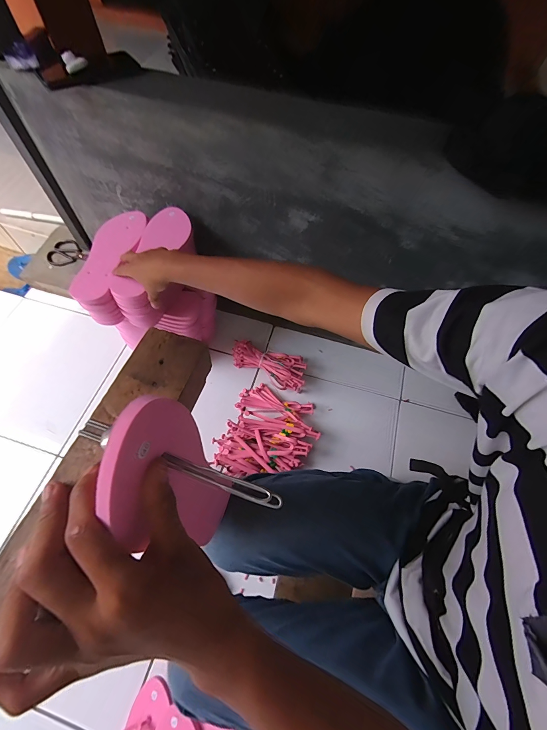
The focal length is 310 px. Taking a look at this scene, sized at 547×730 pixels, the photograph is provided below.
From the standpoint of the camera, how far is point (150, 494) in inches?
7.71

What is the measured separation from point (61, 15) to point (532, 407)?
46.74 inches

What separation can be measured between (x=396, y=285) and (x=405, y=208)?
16.5cm

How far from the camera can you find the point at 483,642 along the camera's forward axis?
24.7cm

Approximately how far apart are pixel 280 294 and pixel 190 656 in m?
0.35

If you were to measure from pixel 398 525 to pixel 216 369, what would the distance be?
581 mm

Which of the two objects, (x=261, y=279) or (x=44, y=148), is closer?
(x=261, y=279)

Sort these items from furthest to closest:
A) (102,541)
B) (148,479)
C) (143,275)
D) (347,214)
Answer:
1. (347,214)
2. (143,275)
3. (148,479)
4. (102,541)

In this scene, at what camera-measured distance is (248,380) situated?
2.809ft

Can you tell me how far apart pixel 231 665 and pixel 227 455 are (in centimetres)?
51.7

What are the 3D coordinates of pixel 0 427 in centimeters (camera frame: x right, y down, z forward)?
(-69.5, 15.8, 79.6)

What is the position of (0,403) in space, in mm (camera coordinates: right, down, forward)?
(-725, 101, 831)

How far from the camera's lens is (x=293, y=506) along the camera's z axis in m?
0.42

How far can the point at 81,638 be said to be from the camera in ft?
0.55

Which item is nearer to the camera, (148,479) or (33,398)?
(148,479)

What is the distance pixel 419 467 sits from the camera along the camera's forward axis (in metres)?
0.60

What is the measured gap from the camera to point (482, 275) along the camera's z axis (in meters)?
0.59

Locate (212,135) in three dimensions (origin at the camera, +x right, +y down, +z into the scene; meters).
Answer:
(-0.107, -0.403, 0.549)

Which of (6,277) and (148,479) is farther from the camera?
(6,277)

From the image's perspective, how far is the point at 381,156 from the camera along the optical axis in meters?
0.49

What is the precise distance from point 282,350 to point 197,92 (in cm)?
58.2

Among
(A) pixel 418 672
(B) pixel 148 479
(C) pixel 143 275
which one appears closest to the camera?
(B) pixel 148 479

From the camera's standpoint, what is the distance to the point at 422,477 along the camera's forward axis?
23.51 inches
